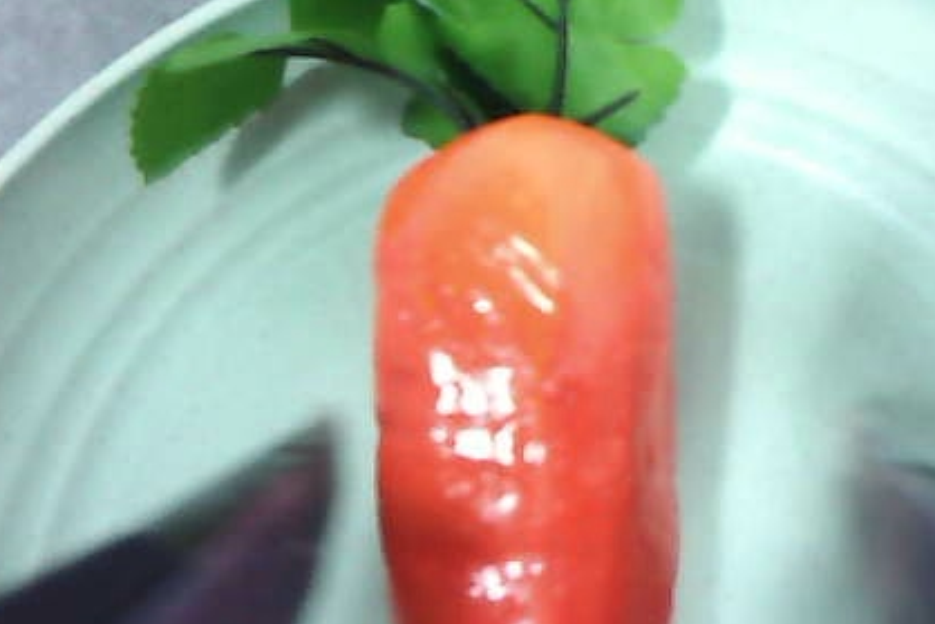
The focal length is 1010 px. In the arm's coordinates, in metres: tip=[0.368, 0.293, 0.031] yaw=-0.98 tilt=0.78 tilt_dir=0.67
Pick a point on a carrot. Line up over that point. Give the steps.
Carrot: at (522, 428)
Spot straight below the gripper: (594, 439)
Offset right in the image ≈ -0.006 m
Offset up in the image ≈ -0.004 m
Image right, in the arm's axes = (cos(yaw), sin(yaw)) = (cos(-0.98), sin(-0.98)) = (0.557, -0.830)
Image up, in the arm's axes = (-sin(yaw), cos(yaw)) = (0.830, 0.557)
Move = offset right × image right + offset up × image up = -0.006 × (0.557, -0.830) + (-0.004) × (0.830, 0.557) = (-0.007, 0.003) m
New position = tip + move = (0.368, 0.293) + (-0.007, 0.003) = (0.361, 0.296) m
Length of the move = √((-0.007)² + 0.003²) = 0.008 m
Already lined up (within 0.02 m)? 0.008 < 0.02, so yes
